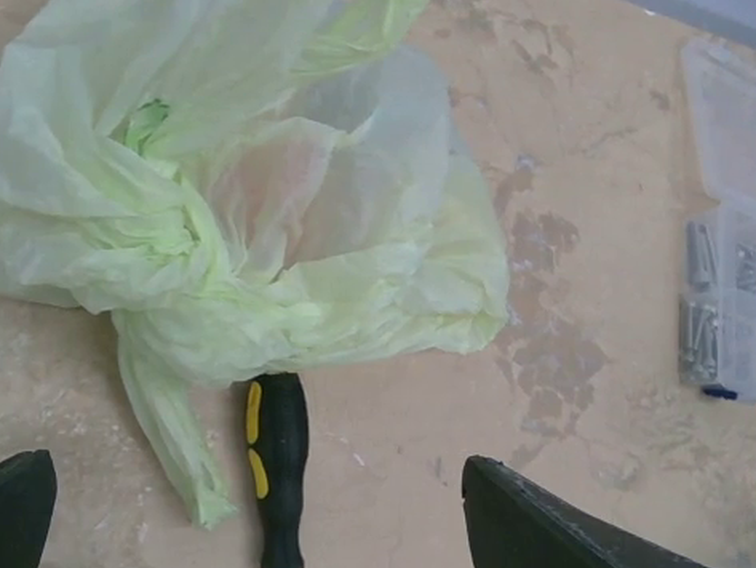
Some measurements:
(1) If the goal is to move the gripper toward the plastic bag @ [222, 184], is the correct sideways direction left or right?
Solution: left
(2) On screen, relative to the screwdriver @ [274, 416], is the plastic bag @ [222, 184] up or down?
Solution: up
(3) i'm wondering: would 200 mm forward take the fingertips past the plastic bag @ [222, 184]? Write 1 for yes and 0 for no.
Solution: 1
